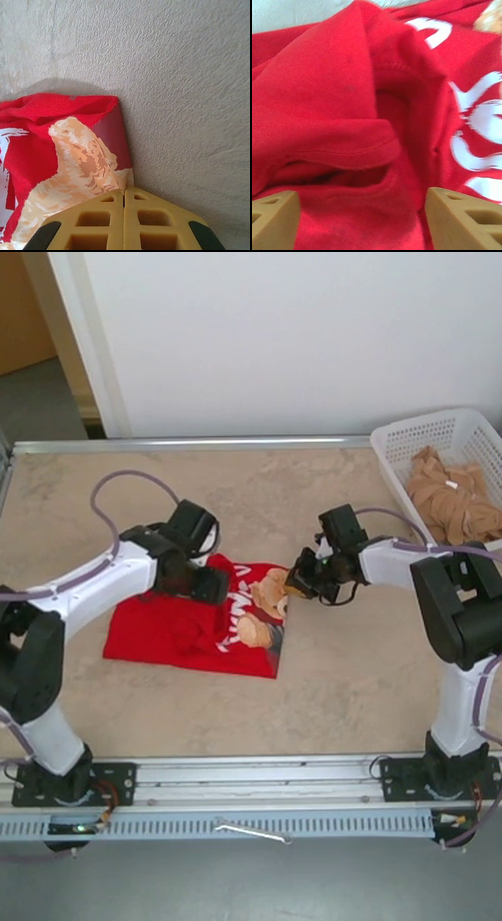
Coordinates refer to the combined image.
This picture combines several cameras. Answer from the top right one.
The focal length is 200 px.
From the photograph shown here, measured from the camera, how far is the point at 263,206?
72 mm

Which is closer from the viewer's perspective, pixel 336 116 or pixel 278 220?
pixel 278 220

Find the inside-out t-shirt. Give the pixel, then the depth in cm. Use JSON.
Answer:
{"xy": [314, 104], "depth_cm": 8.9}

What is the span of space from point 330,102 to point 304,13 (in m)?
0.098

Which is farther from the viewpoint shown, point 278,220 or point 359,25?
point 359,25

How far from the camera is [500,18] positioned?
0.504 ft

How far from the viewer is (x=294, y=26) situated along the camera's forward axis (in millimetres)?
146

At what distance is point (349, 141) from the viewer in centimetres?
8.9

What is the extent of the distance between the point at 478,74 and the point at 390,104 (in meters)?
0.057

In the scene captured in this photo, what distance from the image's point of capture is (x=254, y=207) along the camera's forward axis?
71 millimetres

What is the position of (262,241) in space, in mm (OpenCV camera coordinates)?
(-35, 36, 59)

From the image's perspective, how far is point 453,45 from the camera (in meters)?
0.133

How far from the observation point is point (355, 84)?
3.56 inches

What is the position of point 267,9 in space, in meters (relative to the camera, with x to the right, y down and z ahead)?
(-0.081, -0.086, 0.141)

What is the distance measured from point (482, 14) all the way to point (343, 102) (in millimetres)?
129

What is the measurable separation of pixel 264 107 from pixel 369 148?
0.051m

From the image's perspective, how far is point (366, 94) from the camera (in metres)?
0.092
